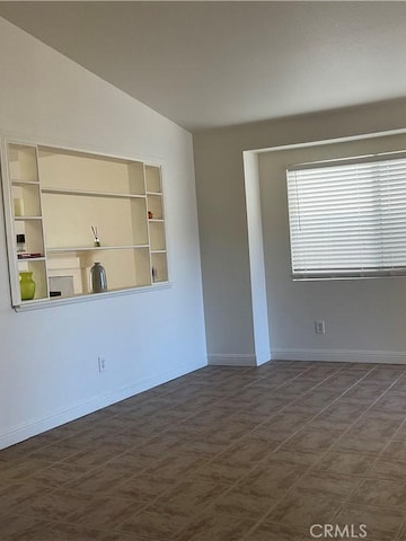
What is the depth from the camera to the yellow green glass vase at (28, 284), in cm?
396.0
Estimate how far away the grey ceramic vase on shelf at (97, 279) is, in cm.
468.8
